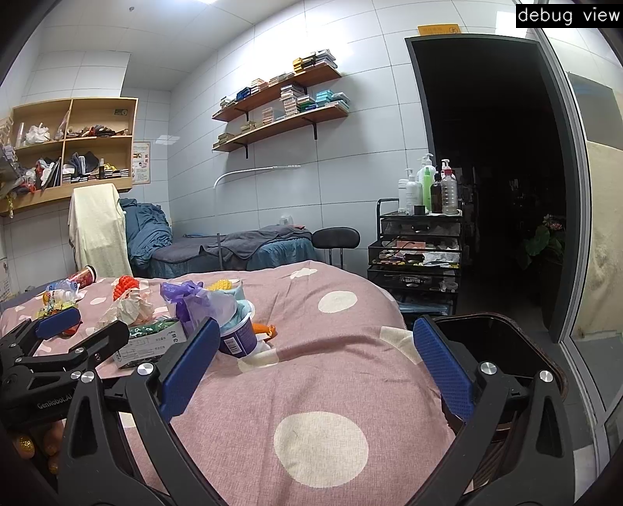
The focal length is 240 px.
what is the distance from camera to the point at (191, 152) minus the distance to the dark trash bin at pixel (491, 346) 192.9 cm
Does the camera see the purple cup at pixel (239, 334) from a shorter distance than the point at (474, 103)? Yes
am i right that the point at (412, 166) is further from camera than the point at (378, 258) Yes
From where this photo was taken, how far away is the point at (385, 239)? 91.9 cm
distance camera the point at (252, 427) 14.1 cm
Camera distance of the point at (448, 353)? 7.6 cm
